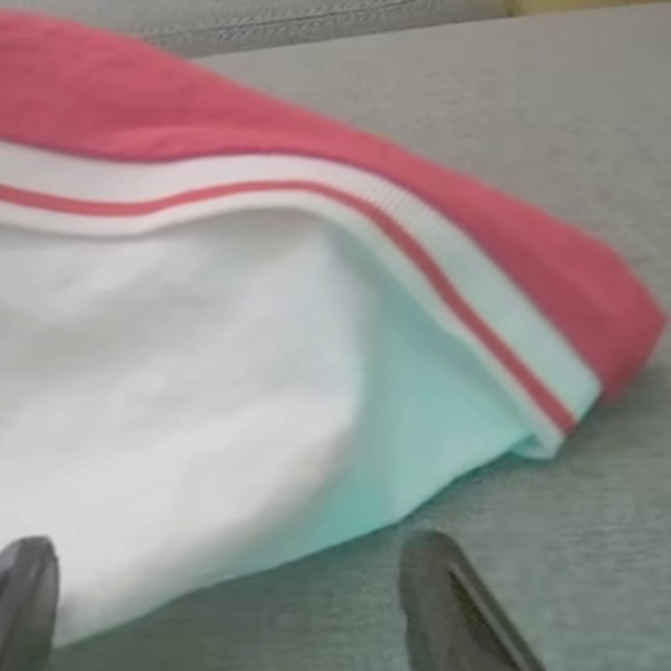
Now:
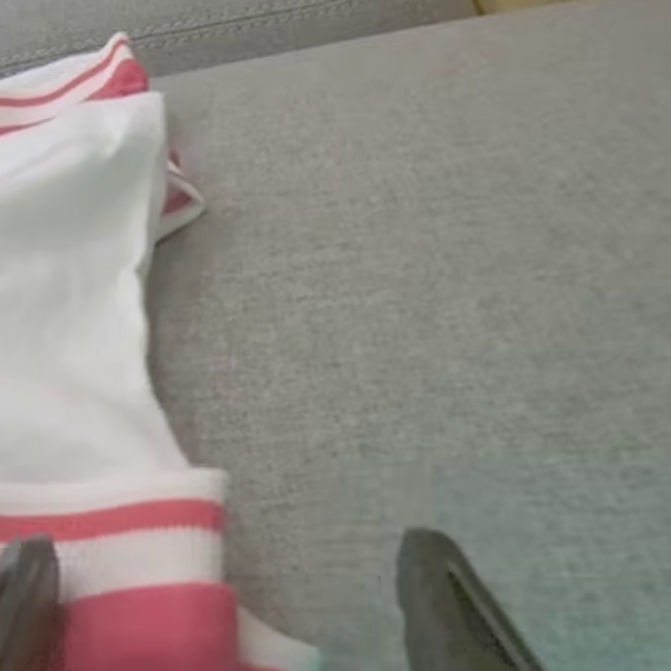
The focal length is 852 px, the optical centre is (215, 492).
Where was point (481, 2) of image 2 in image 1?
[513, 7]
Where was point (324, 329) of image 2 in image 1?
hidden
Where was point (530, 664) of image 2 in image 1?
on the gripper
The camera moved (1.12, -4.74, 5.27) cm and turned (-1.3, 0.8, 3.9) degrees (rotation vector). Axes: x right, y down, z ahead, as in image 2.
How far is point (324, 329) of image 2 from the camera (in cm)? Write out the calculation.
Match in image 1: hidden, so can't triangulate
Depth ~ 15.3 cm
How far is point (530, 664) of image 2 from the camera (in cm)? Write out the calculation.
Match in image 1: it moves with the camera, so can't triangulate
Depth ~ 8.3 cm
